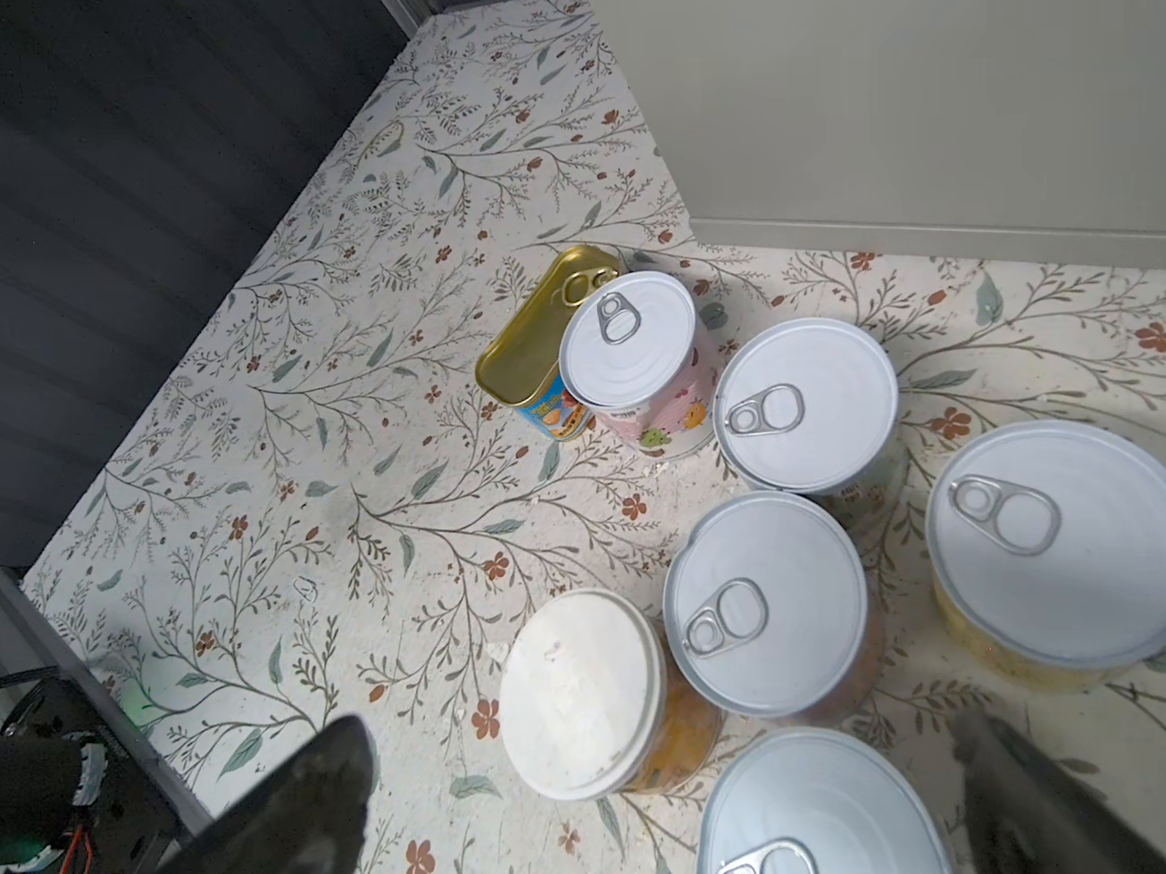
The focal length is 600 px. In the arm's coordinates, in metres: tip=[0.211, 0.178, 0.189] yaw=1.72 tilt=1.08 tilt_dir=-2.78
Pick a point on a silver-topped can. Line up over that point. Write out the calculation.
Silver-topped can: pixel (822, 859)
Where the gripper would land: (806, 783)
Gap right in the image ≈ 0.002 m
Gap up in the image ≈ -0.018 m
Image right, in the arm's axes = (cos(yaw), sin(yaw)) = (cos(1.72), sin(1.72)) = (-0.149, 0.989)
Image up, in the arm's axes = (-sin(yaw), cos(yaw)) = (-0.989, -0.149)
Move = gap right × image right + gap up × image up = 0.002 × (-0.149, 0.989) + (-0.018) × (-0.989, -0.149) = (0.018, 0.005) m
New position = tip + move = (0.211, 0.178) + (0.018, 0.005) = (0.229, 0.183) m
Distance to move = √(0.018² + 0.005²) = 0.019 m
Lined up before moving (within 0.02 m)? 0.019 < 0.02, so yes
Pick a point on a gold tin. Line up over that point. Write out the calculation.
Gold tin: pixel (519, 379)
Where the gripper would land: (806, 783)
Gap right in the image ≈ -0.137 m
Gap up in the image ≈ 0.185 m
Image right, in the arm's axes = (cos(yaw), sin(yaw)) = (cos(1.72), sin(1.72)) = (-0.149, 0.989)
Image up, in the arm's axes = (-sin(yaw), cos(yaw)) = (-0.989, -0.149)
Move = gap right × image right + gap up × image up = -0.137 × (-0.149, 0.989) + 0.185 × (-0.989, -0.149) = (-0.163, -0.163) m
New position = tip + move = (0.211, 0.178) + (-0.163, -0.163) = (0.048, 0.015) m
Distance to move = √((-0.163)² + (-0.163)²) = 0.231 m
Lined up before moving (within 0.02 m)? 0.231 ≥ 0.02, so no
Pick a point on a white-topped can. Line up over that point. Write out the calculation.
White-topped can: pixel (638, 357)
Where the gripper would land: (806, 783)
Gap right in the image ≈ -0.059 m
Gap up in the image ≈ 0.169 m
Image right, in the arm's axes = (cos(yaw), sin(yaw)) = (cos(1.72), sin(1.72)) = (-0.149, 0.989)
Image up, in the arm's axes = (-sin(yaw), cos(yaw)) = (-0.989, -0.149)
Move = gap right × image right + gap up × image up = -0.059 × (-0.149, 0.989) + 0.169 × (-0.989, -0.149) = (-0.158, -0.084) m
New position = tip + move = (0.211, 0.178) + (-0.158, -0.084) = (0.053, 0.094) m
Distance to move = √((-0.158)² + (-0.084)²) = 0.179 m
Lined up before moving (within 0.02 m)? 0.179 ≥ 0.02, so no
